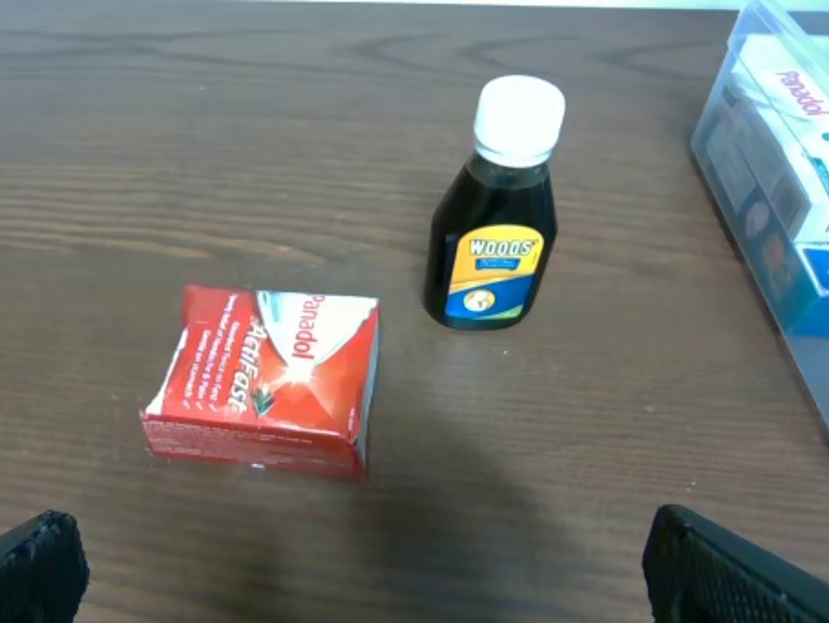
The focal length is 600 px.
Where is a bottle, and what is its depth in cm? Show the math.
Pixel: (493, 227)
Endpoints: (459, 328), (545, 81)
Size in pixels = √((545 - 459)² + (328 - 81)²) = 262 px
Actual size ≈ 11.2 cm
Depth = focal length × actual size / size in pixels = 600 × 11.2 / 262 = 25.6 cm
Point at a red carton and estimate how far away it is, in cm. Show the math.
Pixel: (262, 401)
Endpoints: (170, 367), (371, 389)
Size in pixels = √((371 - 170)² + (389 - 367)²) = 202 px
Actual size ≈ 7.7 cm
Depth = focal length × actual size / size in pixels = 600 × 7.7 / 202 = 22.9 cm
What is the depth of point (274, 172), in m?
0.369
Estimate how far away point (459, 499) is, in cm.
22.8
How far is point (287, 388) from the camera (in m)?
0.222
